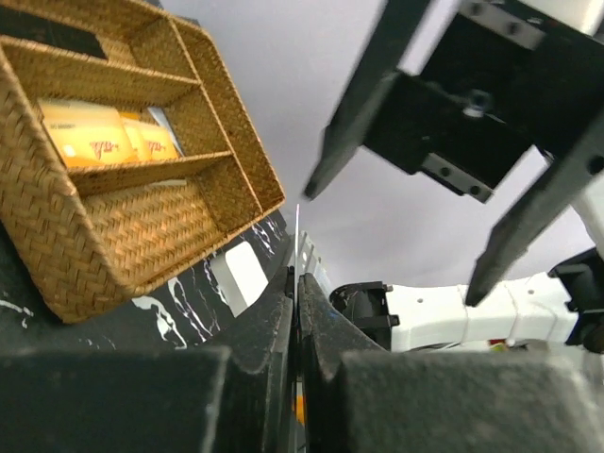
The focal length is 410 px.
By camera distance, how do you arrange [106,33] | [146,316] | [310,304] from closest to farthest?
[310,304], [146,316], [106,33]

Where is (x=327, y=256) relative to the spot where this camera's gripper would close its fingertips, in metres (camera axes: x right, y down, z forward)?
(0.050, 0.038, 0.634)

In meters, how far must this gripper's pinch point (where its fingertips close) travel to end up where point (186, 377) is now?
0.117

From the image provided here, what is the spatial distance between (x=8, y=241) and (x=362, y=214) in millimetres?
562

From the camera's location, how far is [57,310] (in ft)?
0.843

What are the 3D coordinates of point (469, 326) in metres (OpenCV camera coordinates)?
(0.179, 0.106, 0.432)

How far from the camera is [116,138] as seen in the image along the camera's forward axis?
14.89 inches

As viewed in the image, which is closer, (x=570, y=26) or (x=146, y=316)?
(x=570, y=26)

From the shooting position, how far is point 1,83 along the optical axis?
0.230m

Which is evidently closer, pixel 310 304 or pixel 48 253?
pixel 310 304

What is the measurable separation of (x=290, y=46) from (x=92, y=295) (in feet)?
1.677

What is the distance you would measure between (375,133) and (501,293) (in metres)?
0.294

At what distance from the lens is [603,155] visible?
0.175m

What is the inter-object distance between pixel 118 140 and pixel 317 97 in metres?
0.363

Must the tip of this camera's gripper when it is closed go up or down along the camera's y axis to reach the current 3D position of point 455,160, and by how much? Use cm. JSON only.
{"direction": "up", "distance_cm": 5.7}

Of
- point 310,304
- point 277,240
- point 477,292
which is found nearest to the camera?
point 310,304

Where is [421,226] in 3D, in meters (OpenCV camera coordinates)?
(0.213, -0.001, 0.726)

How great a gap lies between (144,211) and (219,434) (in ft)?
1.236

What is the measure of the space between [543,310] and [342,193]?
38.0cm

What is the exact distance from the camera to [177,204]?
0.438 meters

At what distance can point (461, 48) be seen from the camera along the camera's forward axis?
8.11 inches

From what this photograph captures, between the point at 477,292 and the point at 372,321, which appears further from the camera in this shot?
the point at 372,321

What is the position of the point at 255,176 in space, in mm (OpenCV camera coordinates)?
(-66, -70, 577)

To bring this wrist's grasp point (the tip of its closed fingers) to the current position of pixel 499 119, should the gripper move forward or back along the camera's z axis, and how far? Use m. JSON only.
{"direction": "forward", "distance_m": 0.062}

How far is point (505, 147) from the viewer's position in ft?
0.722

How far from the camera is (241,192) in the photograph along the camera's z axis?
47.6cm

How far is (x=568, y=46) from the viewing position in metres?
0.183
